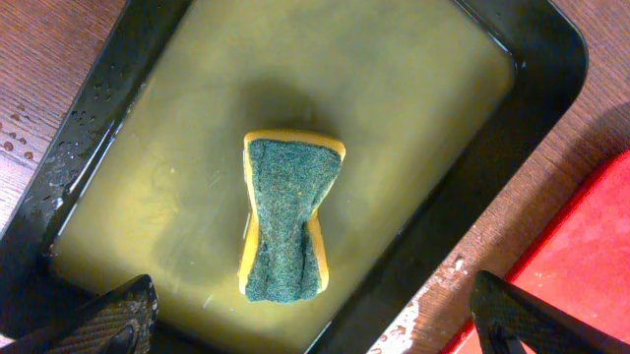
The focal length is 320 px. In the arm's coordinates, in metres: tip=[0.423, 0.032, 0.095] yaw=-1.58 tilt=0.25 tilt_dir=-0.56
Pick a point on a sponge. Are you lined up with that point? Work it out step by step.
Sponge: at (291, 157)
Where the gripper would land: (295, 206)
Gap right in the picture ≈ -0.002 m
Gap up in the picture ≈ 0.026 m
Picture right, in the arm's axes = (cos(yaw), sin(yaw)) = (cos(-1.58), sin(-1.58)) = (-0.009, -1.000)
Picture up, in the arm's axes = (-sin(yaw), cos(yaw)) = (1.000, -0.009)
Move = gap right × picture right + gap up × picture up = -0.002 × (-0.009, -1.000) + 0.026 × (1.000, -0.009) = (0.026, 0.002) m
Target = tip + move = (0.423, 0.032) + (0.026, 0.002) = (0.449, 0.034) m
Length of the move = √(0.026² + 0.002²) = 0.026 m
Lined up (within 0.02 m)? 0.026 ≥ 0.02, so no
